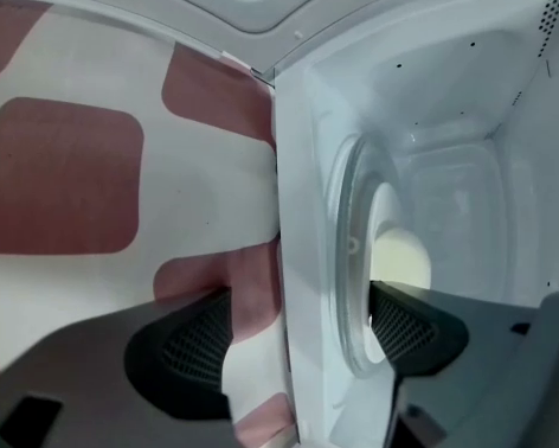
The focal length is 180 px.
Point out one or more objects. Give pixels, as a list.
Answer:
- red-and-white checked tablecloth (59, 174)

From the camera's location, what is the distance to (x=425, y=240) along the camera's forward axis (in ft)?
0.787

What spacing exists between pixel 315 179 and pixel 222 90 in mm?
87

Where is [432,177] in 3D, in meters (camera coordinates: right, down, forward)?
(0.248, -0.069, 0.222)

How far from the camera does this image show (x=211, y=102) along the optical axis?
0.093m

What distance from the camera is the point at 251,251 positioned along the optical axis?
11.6 centimetres

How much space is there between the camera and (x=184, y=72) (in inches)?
3.12

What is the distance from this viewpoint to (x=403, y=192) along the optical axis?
25.5cm

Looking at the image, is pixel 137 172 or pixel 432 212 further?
pixel 432 212

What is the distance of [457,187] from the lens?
197 millimetres

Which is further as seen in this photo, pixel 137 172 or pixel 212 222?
pixel 212 222

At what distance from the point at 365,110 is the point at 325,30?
95mm

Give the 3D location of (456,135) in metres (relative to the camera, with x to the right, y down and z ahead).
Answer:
(0.257, -0.120, 0.167)

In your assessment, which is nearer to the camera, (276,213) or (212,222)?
(212,222)

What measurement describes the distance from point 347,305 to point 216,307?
0.232ft

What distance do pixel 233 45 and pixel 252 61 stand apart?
0.016 meters

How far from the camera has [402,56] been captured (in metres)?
0.069

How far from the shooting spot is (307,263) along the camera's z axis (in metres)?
0.097
